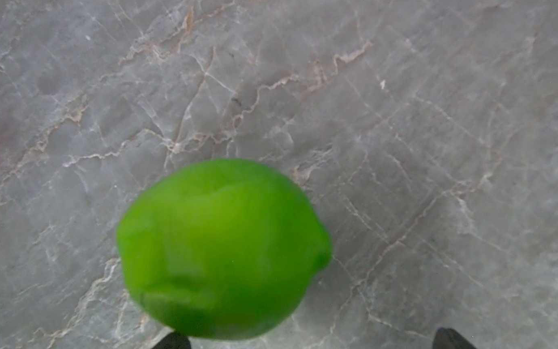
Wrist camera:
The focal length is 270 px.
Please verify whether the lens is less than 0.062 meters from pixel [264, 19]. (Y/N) N
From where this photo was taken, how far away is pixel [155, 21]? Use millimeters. around 139 millimeters
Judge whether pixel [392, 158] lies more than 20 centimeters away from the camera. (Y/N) N
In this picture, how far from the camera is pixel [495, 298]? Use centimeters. around 9 centimeters
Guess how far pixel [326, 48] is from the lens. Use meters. around 0.12 meters
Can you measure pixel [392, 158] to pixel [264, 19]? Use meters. around 0.08 meters
